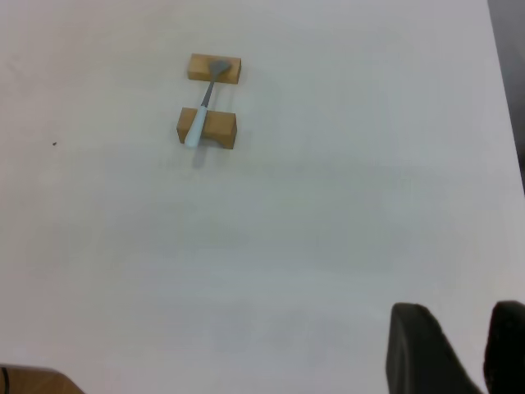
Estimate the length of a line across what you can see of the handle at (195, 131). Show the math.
Real size ≈ 4.9 cm
Edge pixels: (189, 147), (206, 107)
Size in pixels = √((206 − 189)² + (147 − 107)²) = 43 px
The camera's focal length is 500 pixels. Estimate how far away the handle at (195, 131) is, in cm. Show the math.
Distance = focal length × real size / size in pixels = 500 × 4.9 / 43 = 57.0 cm
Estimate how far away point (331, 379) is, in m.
0.445
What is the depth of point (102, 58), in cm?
63.9
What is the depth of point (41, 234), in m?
0.519
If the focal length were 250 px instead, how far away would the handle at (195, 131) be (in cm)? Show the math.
Distance = focal length × real size / size in pixels = 250 × 4.9 / 43 = 28.5 cm
